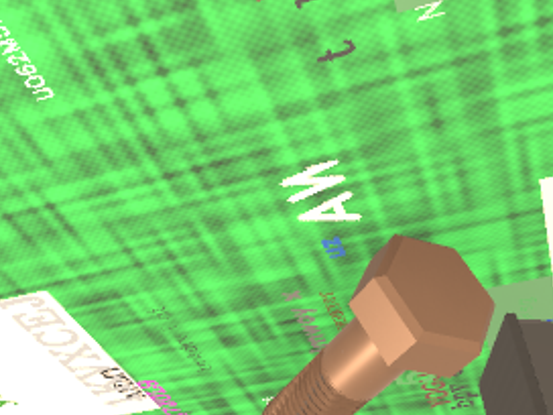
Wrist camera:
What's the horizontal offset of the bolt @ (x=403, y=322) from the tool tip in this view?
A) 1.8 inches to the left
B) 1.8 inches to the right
B

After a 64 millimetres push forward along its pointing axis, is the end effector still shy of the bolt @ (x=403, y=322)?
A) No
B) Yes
A

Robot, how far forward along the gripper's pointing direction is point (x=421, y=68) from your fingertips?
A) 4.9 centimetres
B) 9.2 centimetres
A

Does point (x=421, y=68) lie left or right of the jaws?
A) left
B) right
B

